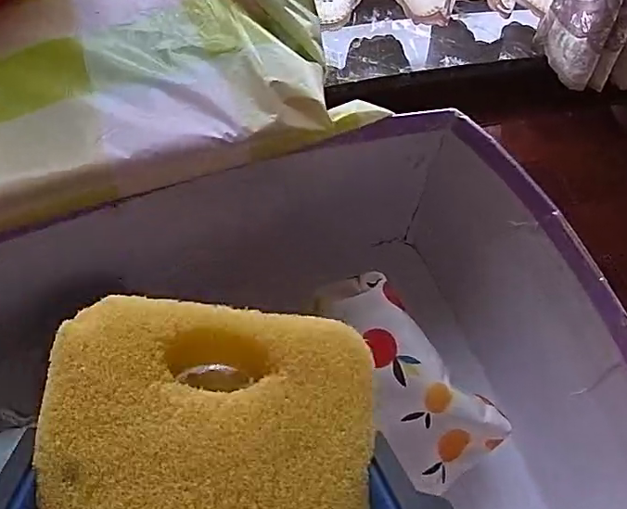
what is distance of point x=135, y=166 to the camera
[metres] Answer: 0.220 metres.
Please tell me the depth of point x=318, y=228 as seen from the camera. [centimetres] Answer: 33.6 centimetres.
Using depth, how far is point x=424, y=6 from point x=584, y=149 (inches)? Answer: 18.9 inches.
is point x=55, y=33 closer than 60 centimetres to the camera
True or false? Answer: True.
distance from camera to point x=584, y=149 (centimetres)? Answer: 118.7 centimetres.
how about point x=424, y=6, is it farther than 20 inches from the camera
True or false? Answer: True.
